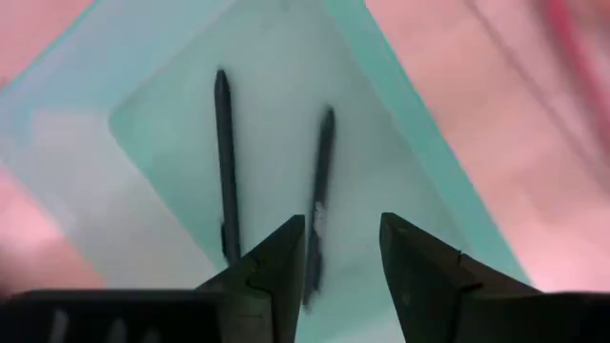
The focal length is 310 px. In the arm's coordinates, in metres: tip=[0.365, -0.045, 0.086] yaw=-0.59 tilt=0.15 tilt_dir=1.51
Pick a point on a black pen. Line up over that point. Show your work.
Black pen: pixel (315, 267)
Where the gripper would land: (335, 172)
Gap right in the picture ≈ -0.013 m
Gap up in the picture ≈ -0.069 m
Picture right, in the arm's axes = (cos(yaw), sin(yaw)) = (cos(-0.59), sin(-0.59)) = (0.831, -0.556)
Picture up, in the arm's axes = (-sin(yaw), cos(yaw)) = (0.556, 0.831)
Move = gap right · picture right + gap up · picture up = -0.013 · (0.831, -0.556) + (-0.069) · (0.556, 0.831) = (-0.049, -0.050) m
Goal = tip + move = (0.365, -0.045) + (-0.049, -0.050) = (0.316, -0.095) m
Distance to move = √((-0.049)² + (-0.050)²) = 0.070 m
Lined up before the move (within 0.02 m)? 0.070 ≥ 0.02, so no
